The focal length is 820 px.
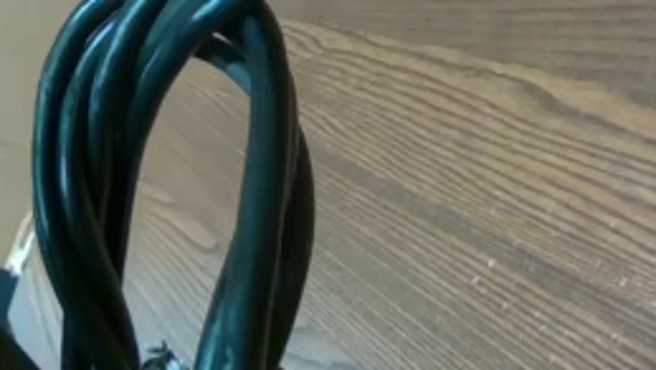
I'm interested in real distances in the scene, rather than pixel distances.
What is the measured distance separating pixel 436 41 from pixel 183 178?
11.28 inches

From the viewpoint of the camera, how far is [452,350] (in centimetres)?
37.5

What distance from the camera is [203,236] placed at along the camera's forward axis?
23.54 inches

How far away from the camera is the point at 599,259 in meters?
0.324

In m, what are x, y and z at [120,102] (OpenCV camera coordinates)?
(-0.028, -0.011, 0.108)

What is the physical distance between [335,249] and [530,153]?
13.9 cm

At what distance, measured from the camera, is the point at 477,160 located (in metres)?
0.388

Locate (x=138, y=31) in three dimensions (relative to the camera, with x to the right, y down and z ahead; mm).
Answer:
(-25, -20, 104)

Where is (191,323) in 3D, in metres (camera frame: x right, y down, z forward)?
(-0.097, 0.096, 0.582)

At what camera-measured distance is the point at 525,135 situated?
0.366 metres

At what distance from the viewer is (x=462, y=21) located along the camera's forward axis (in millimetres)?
416

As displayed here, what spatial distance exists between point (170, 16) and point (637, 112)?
0.260m

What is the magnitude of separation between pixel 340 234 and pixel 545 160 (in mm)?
140

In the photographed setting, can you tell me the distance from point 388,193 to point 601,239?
0.132 m

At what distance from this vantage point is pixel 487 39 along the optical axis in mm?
398

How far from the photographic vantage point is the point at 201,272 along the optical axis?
1.919 ft

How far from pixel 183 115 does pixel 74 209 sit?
571 mm

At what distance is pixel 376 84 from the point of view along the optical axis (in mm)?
464
